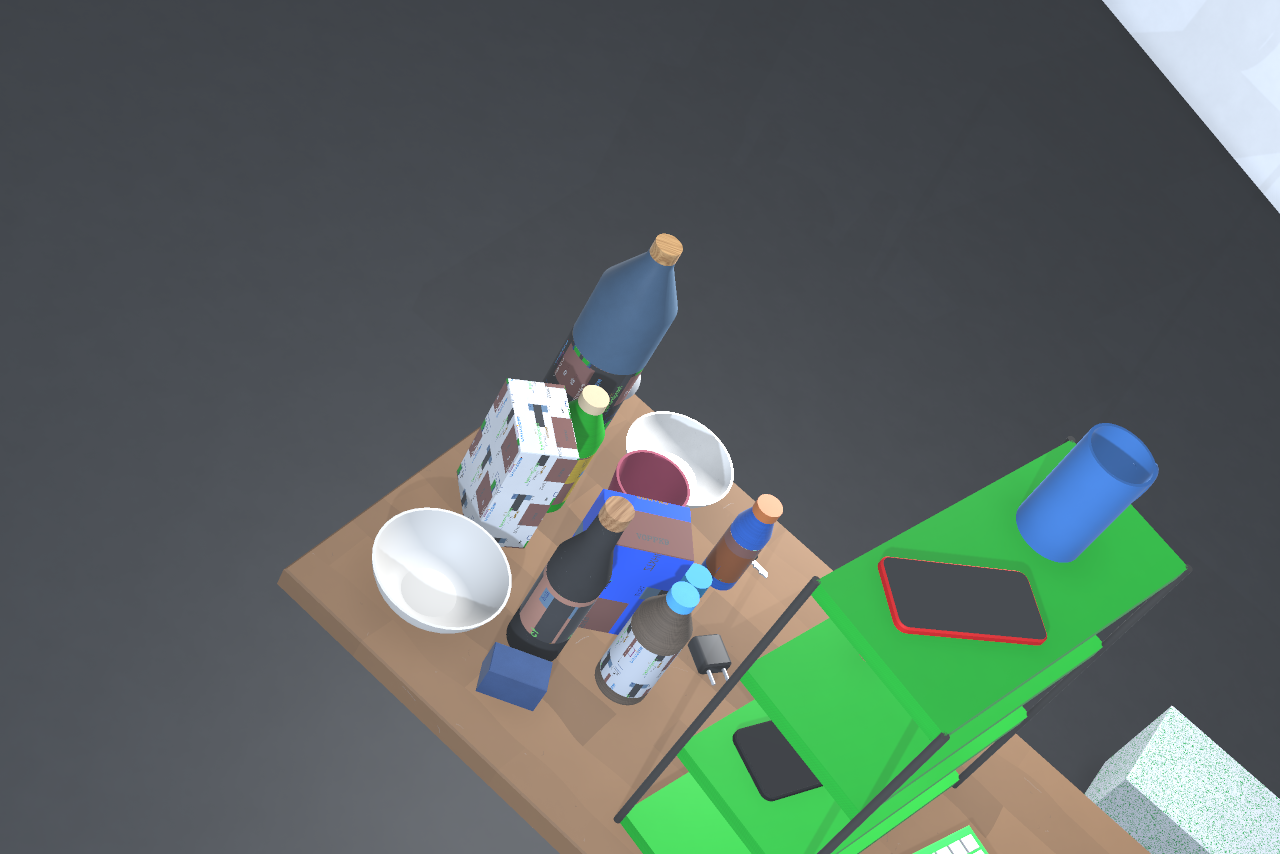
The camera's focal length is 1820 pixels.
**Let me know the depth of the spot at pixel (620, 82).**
approx. 3.84 m

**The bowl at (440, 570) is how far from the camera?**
approx. 1.86 m

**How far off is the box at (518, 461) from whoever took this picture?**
approx. 1.80 m

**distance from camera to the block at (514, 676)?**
approx. 1.77 m

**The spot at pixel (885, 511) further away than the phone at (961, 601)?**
yes

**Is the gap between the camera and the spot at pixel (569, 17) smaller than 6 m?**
yes

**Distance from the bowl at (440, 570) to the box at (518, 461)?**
approx. 0.15 m

